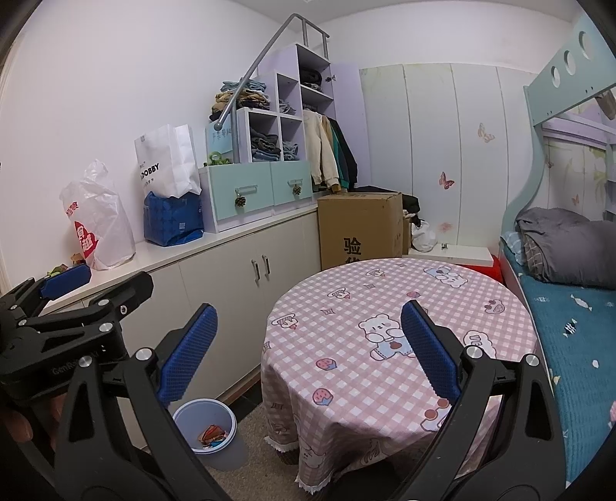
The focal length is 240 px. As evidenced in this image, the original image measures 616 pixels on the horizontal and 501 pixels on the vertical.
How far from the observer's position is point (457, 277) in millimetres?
537

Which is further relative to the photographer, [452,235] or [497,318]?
[452,235]

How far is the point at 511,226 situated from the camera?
130.0 cm

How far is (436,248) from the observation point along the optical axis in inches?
63.19

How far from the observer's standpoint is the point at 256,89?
3.779 ft

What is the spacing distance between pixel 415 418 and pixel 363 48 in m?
2.32

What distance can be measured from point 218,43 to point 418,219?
1.93 meters

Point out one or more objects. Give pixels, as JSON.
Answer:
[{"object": "checked table", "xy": [397, 308]}]

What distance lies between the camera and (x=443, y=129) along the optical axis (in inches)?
57.10

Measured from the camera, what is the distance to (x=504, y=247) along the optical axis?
4.307 feet

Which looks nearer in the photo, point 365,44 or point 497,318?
point 497,318

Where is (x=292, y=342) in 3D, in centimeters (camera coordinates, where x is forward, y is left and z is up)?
(38.9, 2.9, -18.2)

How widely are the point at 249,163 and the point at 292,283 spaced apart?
67.2 centimetres

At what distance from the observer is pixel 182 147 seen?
2.772 ft

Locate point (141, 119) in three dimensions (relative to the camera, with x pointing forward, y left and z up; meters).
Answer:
(0.889, 0.866, 0.612)

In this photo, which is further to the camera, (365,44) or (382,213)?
(365,44)

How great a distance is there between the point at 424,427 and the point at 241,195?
108.5cm

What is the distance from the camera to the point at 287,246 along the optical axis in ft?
4.06
